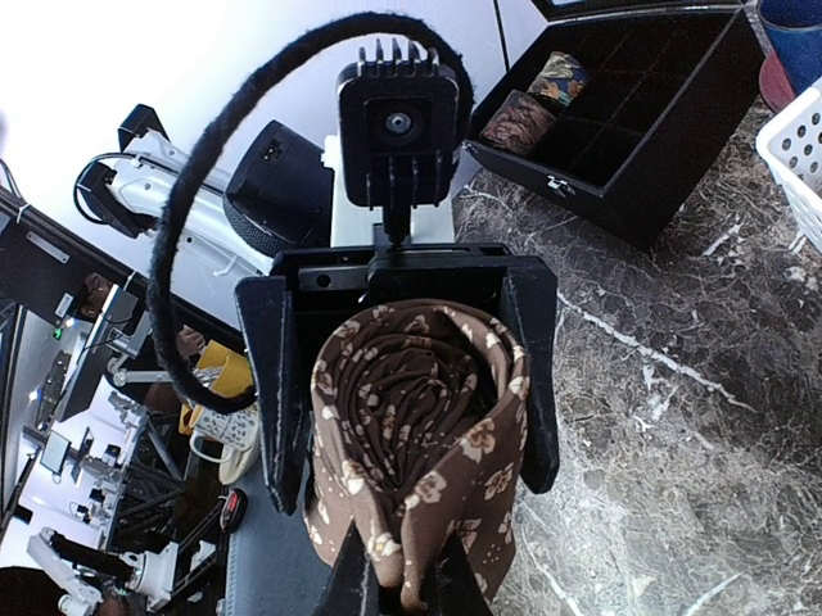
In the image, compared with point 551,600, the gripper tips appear higher.
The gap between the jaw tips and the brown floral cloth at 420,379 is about 0.040 m.
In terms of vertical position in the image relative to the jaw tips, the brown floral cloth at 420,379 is further up.
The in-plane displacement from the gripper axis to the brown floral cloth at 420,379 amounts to 0.005 m right and 0.022 m up.
